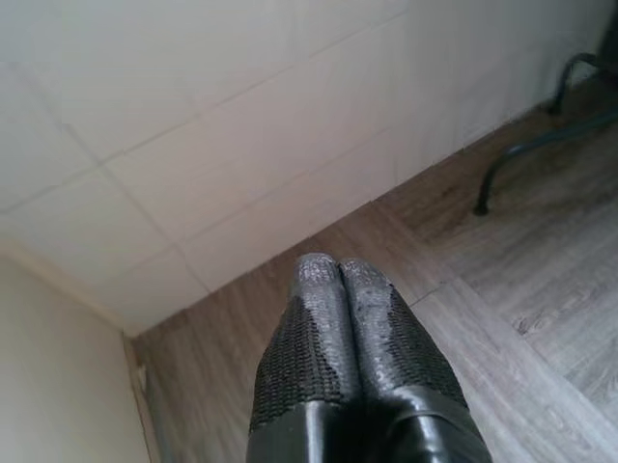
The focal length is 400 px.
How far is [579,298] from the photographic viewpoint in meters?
0.802

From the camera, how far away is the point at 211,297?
996mm

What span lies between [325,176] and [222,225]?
0.864 ft

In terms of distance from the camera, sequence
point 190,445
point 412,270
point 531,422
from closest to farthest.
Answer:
point 531,422 → point 190,445 → point 412,270

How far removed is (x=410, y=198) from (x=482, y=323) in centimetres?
38.5

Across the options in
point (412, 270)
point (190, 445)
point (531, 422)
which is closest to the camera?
point (531, 422)

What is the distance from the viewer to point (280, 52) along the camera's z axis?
666 millimetres

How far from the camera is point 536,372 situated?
73.3 cm

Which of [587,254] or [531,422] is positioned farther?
[587,254]

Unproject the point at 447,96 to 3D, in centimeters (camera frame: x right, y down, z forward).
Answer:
(32.4, -32.6, 94.5)

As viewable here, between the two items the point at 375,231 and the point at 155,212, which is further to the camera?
the point at 375,231

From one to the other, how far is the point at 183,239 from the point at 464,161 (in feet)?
2.571

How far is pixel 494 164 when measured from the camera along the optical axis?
2.827 ft

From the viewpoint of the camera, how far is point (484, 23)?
2.776ft

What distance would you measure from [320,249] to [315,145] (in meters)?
0.294

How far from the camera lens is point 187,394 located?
34.04 inches

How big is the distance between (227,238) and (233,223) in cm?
4.6

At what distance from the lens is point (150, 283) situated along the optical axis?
87.4 cm

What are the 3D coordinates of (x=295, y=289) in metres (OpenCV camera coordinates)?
(-0.003, 0.011, 0.076)

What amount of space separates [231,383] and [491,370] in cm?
53.7

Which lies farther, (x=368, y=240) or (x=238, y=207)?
(x=368, y=240)

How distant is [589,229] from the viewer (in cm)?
89.8

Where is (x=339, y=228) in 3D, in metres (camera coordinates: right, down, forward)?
(0.070, -0.009, 1.053)
